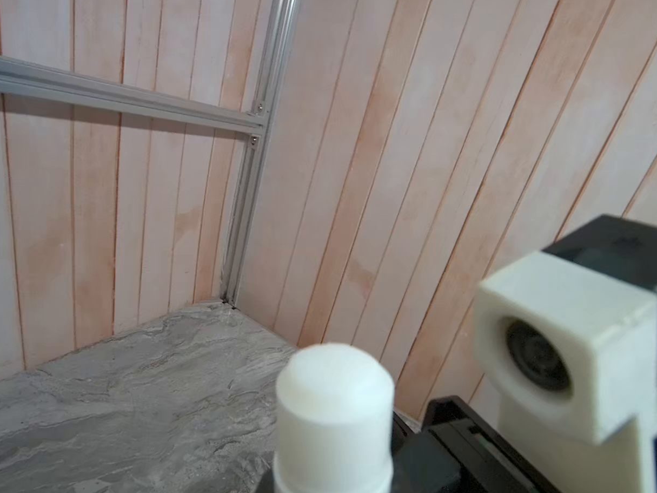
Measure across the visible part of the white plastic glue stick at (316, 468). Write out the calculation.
Actual size ≈ 2.4 cm
Endpoints: (273, 468), (392, 469)
Size in pixels = √((392 - 273)² + (469 - 468)²) = 119 px
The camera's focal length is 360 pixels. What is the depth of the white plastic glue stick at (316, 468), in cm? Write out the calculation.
Depth = focal length · actual size / size in pixels = 360 · 2.4 / 119 = 7.3 cm
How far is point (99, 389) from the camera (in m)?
0.536
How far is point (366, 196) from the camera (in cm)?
71.9
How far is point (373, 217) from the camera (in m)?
0.722
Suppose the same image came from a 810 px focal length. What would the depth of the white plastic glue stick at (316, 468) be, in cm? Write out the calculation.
Depth = focal length · actual size / size in pixels = 810 · 2.4 / 119 = 16.3 cm
